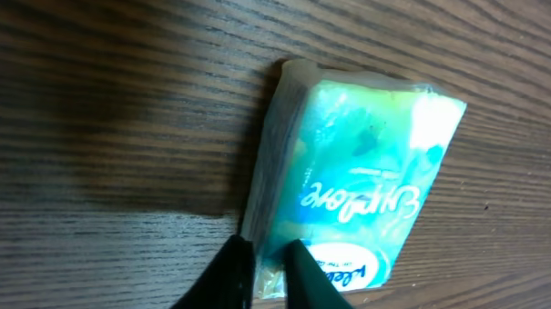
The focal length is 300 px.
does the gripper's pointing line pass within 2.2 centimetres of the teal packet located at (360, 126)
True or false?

false

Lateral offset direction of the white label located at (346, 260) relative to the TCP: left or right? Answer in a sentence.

To bring the tool in line with the white label located at (346, 260), nudge it right.

